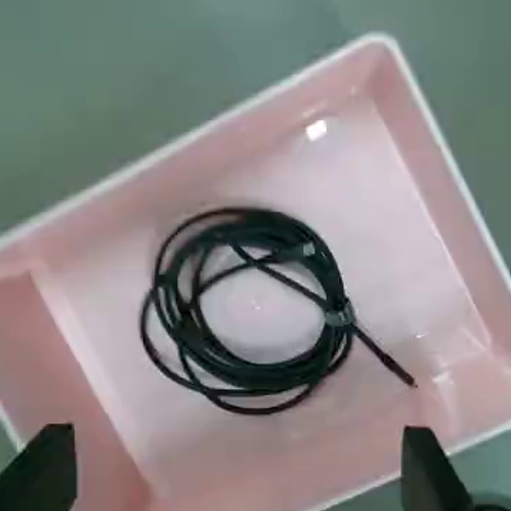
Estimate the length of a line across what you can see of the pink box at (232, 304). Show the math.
True size ≈ 24.5 cm
Opposite edges: (154, 152), (334, 502)
Size in the image = √((334 - 154)² + (502 - 152)²) = 394 px
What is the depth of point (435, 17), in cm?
39.7
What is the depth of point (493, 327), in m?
0.40
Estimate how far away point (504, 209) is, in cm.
40.9
